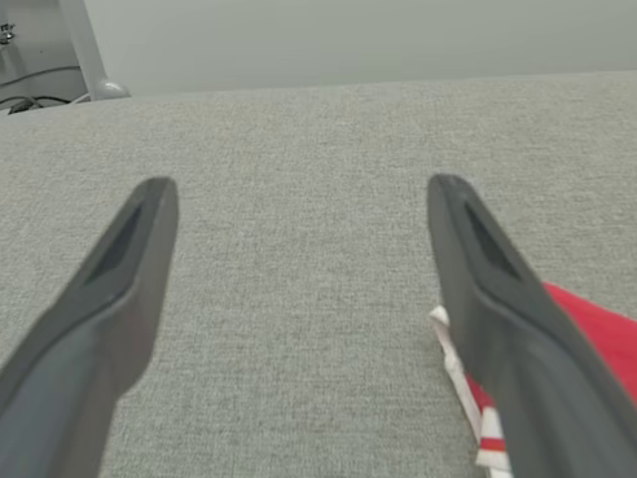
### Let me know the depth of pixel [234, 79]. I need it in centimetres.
68.0 centimetres

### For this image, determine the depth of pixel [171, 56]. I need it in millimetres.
668 millimetres

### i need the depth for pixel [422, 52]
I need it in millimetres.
631 millimetres

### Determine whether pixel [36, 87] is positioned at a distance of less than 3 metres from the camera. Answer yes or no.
yes

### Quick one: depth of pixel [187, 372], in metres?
0.244 metres

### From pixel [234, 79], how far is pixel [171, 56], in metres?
0.075 metres

